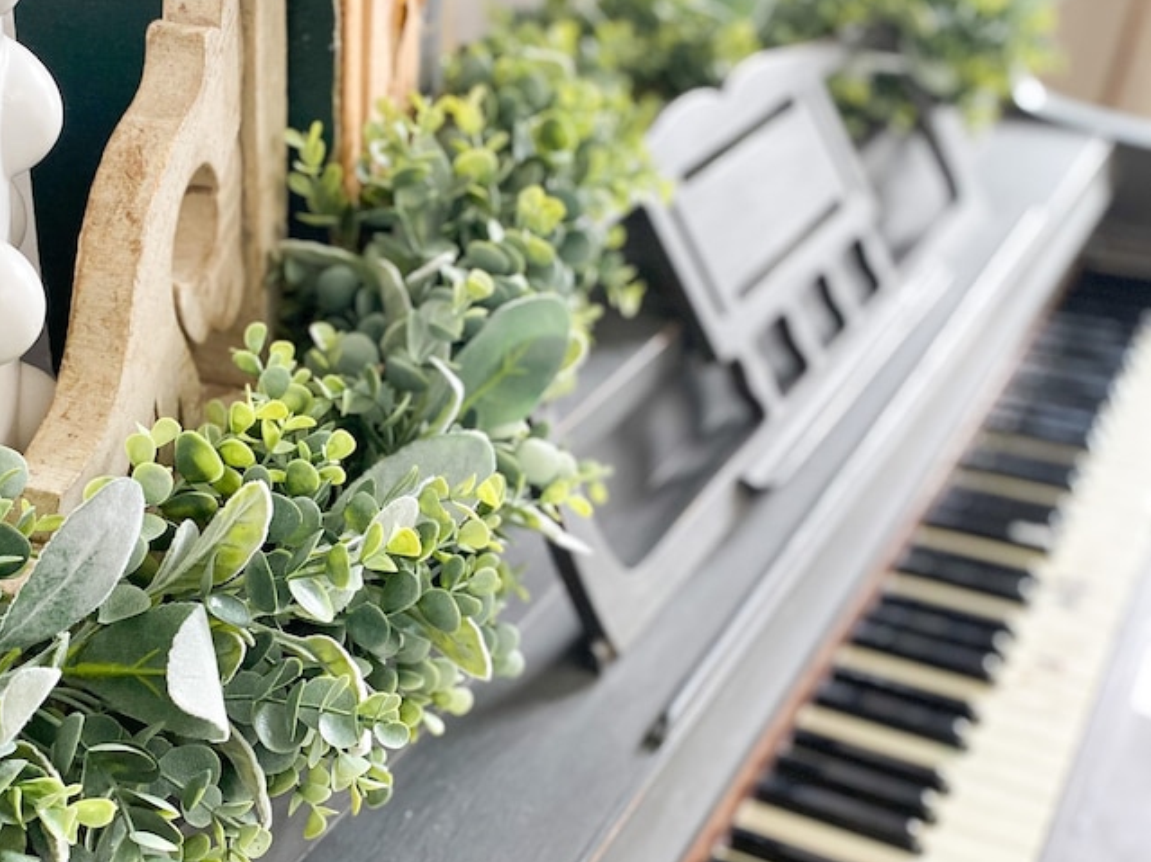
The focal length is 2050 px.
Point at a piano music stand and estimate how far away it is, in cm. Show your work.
Position in the image: (748, 321)
Edge pixels: (598, 659), (838, 53)
Size in the image = sqrt((838 - 598)^2 + (659 - 53)^2) = 652 px
Physical size ≈ 34.5 cm
Distance from the camera = focal length * physical size / size in the image = 2050 * 34.5 / 652 = 108.5 cm
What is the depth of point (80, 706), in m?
0.64
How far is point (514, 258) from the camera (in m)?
0.78
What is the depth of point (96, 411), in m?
0.68
